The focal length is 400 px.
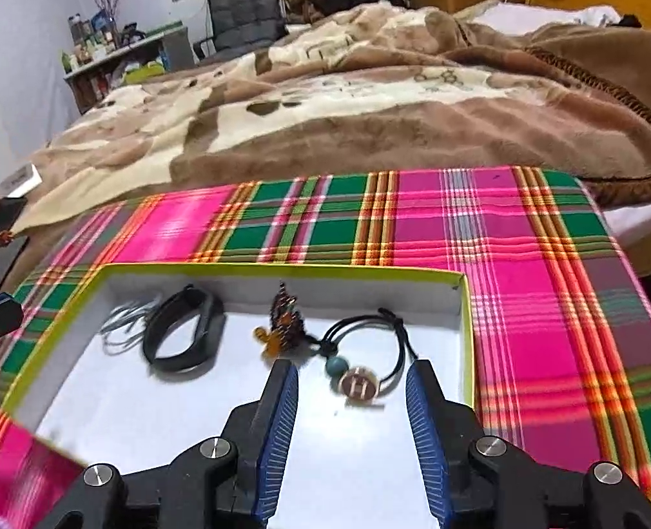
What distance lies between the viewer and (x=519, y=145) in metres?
0.49

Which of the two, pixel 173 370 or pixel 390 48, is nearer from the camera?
pixel 173 370

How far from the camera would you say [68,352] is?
25.6cm

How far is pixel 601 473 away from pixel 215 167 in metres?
0.64

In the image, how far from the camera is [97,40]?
199.5 cm

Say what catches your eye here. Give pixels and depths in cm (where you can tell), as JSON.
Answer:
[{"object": "black rubber wristband", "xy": [185, 337]}, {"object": "pale grey coiled cord", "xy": [130, 324]}, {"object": "round rose-gold charm", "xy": [361, 386], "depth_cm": 19.4}]

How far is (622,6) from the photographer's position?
870 millimetres

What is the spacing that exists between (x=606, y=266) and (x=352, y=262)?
192mm

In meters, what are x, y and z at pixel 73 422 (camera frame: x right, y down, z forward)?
(-0.175, 0.106, 0.216)

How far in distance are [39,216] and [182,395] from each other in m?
0.67

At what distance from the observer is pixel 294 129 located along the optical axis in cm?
66.9

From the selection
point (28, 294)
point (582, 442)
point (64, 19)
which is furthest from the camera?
point (64, 19)

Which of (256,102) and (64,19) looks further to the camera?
(64,19)

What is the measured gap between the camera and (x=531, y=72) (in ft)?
2.41

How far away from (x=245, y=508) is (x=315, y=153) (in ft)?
1.87

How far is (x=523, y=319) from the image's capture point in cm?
22.0

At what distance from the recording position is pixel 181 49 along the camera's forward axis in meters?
2.14

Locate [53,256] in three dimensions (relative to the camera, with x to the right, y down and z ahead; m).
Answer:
(-0.331, -0.012, 0.401)
